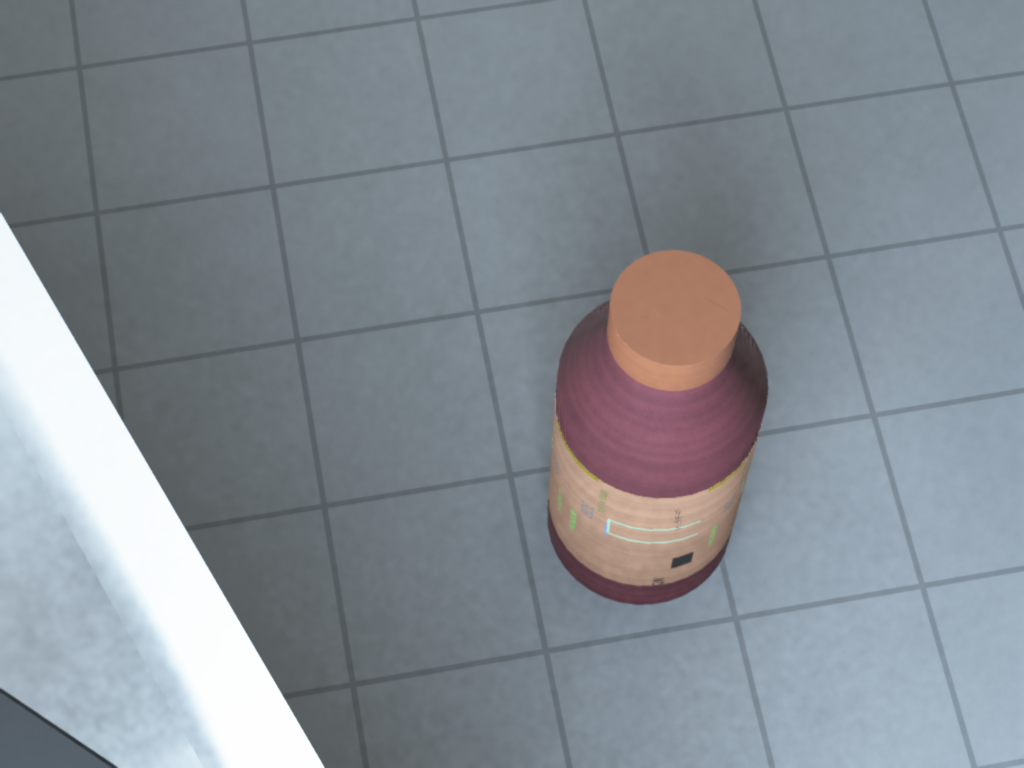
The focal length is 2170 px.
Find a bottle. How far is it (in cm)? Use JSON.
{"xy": [654, 431], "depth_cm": 51.1}
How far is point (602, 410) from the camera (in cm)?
51.5
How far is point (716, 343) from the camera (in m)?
0.492
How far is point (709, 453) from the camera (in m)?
0.517
